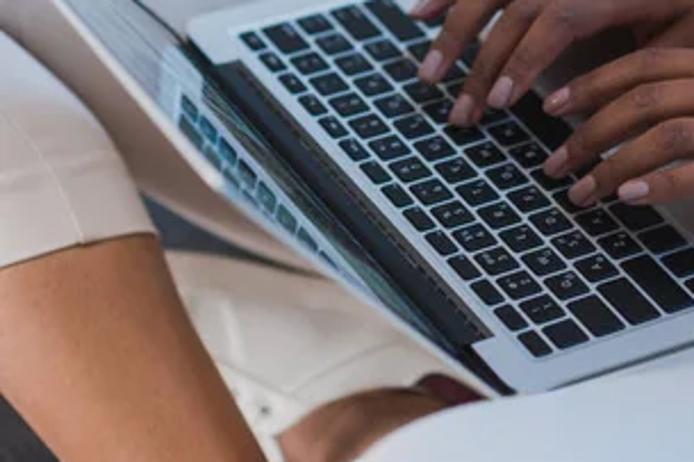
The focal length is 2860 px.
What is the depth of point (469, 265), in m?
1.259
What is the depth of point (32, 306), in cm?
125.0
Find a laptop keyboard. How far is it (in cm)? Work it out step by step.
Location: (483, 185)
Opposite edges: (269, 26), (665, 317)
Apparent span = √((665 - 269)² + (317 - 26)²) = 491 px
Real span ≈ 22.3 cm
Depth = focal length · real span / apparent span = 2860 · 22.3 / 491 = 129.9 cm
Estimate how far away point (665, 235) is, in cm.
127.9
